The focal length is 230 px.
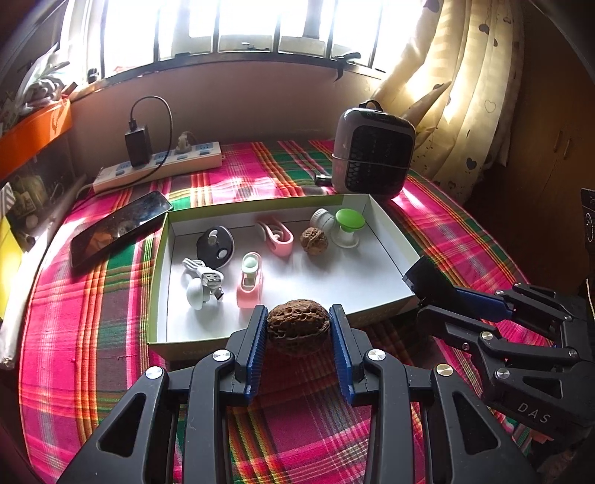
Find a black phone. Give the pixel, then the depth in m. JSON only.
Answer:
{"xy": [119, 227], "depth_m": 0.224}

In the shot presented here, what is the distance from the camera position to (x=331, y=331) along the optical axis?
4.19 inches

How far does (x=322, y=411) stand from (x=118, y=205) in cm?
38.1

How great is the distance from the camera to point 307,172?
381mm

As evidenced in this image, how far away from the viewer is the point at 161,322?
14.9cm

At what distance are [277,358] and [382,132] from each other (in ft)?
0.931

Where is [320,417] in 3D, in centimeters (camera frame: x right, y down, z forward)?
(1.6, 11.6, 13.1)

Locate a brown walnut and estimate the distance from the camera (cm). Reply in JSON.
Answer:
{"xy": [298, 327], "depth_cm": 10.1}

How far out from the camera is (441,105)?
0.453 meters

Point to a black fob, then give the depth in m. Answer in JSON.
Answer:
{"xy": [216, 247], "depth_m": 0.207}

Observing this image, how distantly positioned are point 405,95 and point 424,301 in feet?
1.909

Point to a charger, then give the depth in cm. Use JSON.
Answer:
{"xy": [138, 146], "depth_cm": 29.3}

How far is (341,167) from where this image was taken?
0.958 ft

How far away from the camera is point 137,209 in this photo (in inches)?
9.89

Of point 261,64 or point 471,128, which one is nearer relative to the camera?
point 261,64

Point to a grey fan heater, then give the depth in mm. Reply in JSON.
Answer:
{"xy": [372, 153], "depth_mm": 273}

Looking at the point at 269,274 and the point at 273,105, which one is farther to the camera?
the point at 273,105

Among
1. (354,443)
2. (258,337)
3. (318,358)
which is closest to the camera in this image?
(258,337)

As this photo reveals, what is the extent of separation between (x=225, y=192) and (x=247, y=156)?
141 mm

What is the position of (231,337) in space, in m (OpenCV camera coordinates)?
(-0.029, 0.036, 0.092)

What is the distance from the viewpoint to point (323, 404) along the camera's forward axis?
0.139 m

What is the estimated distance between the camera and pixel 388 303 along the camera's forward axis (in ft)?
0.534

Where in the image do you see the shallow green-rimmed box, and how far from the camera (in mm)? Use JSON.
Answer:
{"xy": [387, 231], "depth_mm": 248}
